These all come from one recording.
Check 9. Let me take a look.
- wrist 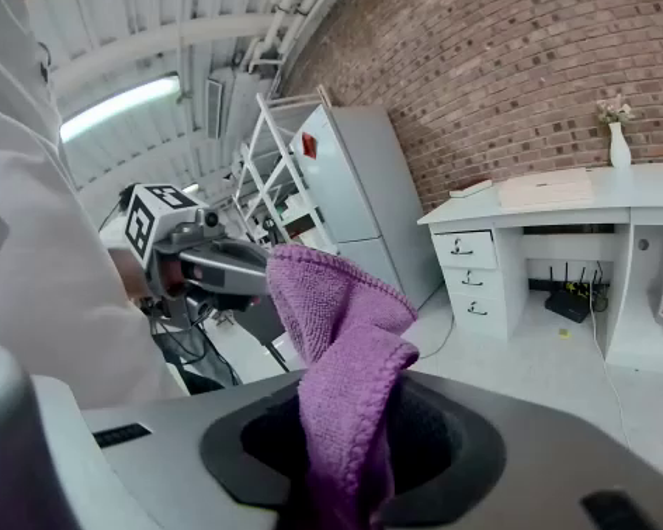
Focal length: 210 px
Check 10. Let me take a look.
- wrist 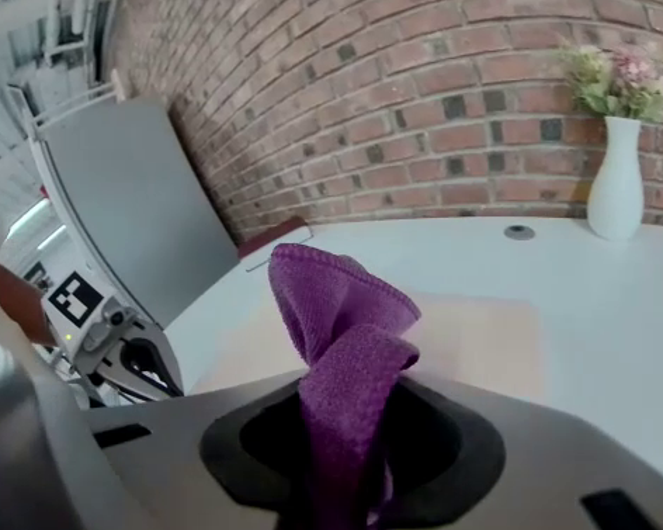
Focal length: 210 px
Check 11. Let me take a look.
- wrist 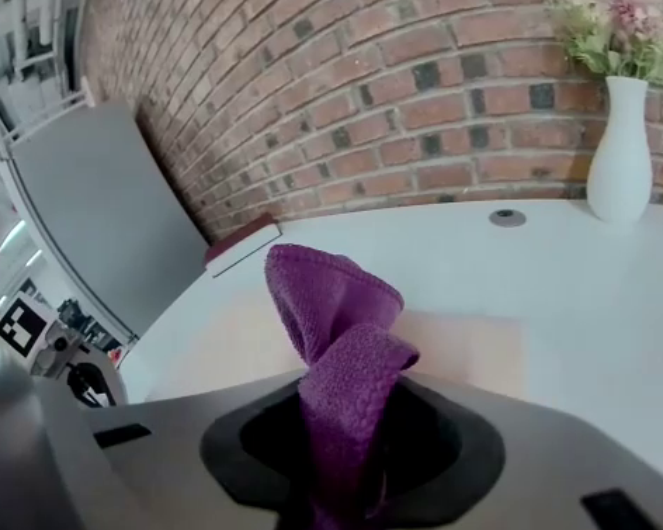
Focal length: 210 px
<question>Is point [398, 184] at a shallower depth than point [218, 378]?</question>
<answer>No.</answer>
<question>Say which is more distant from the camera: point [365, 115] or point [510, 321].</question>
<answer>Point [365, 115].</answer>
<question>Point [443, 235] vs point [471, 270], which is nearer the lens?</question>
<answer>Point [471, 270].</answer>
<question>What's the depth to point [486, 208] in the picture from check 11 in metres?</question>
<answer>0.310 m.</answer>
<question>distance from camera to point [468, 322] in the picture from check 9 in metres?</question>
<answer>1.102 m.</answer>
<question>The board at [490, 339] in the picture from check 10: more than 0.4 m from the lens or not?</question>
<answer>No.</answer>
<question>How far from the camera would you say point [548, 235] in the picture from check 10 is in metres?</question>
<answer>0.270 m.</answer>
